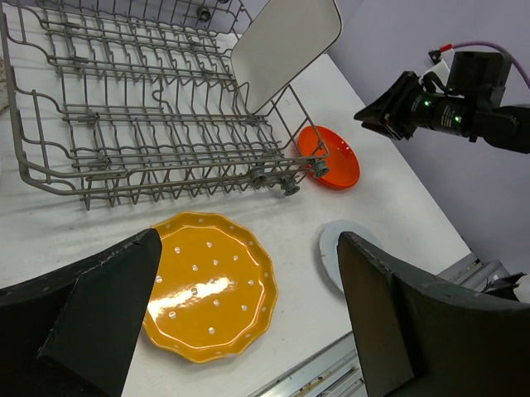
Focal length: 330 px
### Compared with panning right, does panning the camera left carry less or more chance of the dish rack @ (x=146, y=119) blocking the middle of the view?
more

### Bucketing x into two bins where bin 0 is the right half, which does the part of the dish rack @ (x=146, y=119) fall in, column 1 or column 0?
column 1

